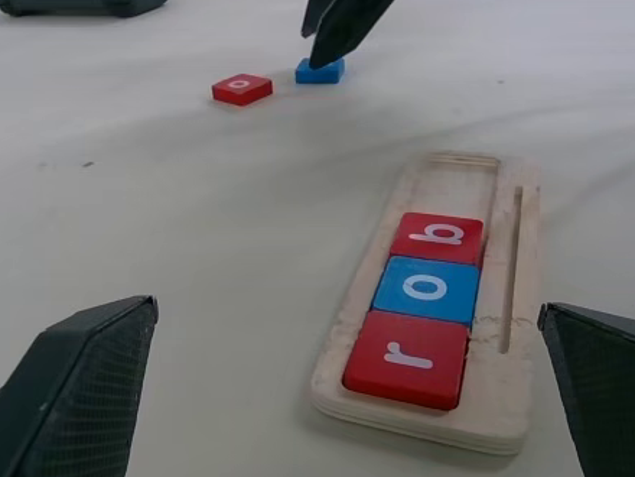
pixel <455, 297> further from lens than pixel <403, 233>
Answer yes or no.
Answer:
No
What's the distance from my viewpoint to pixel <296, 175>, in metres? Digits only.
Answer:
0.272
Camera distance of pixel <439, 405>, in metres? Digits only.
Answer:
0.139
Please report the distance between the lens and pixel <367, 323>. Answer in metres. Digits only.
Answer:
0.163
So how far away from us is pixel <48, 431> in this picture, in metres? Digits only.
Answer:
0.058
